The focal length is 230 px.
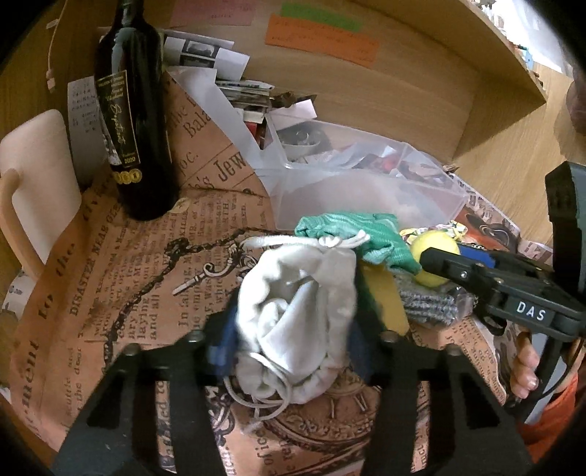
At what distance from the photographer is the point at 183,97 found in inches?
7.02

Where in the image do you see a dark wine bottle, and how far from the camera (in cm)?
(135, 110), 14.0 cm

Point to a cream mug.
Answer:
(36, 183)

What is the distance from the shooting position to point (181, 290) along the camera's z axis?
148 mm

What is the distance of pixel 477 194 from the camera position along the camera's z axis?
0.407 metres

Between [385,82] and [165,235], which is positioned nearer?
[165,235]

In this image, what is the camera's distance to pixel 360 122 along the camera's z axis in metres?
0.405

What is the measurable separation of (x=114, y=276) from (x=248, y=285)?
141 mm

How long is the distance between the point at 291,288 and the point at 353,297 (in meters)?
0.029

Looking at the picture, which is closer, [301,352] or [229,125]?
[301,352]

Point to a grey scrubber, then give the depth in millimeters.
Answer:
[428, 300], 143 millimeters

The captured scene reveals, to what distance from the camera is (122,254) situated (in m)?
0.166

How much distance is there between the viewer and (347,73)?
1.084 feet

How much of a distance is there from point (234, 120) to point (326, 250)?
22.9cm

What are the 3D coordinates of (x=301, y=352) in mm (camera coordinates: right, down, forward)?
(4, 49, 87)

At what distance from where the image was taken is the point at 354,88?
0.353 m

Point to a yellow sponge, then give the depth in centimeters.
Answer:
[384, 296], 13.5 centimeters

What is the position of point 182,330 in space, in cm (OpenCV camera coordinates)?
(-7.1, 6.1, 12.4)

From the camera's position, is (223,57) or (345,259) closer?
(345,259)

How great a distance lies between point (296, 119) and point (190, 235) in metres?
0.215

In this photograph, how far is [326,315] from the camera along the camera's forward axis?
0.095 m

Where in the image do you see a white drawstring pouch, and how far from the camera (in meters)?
[296, 311], 0.090 meters
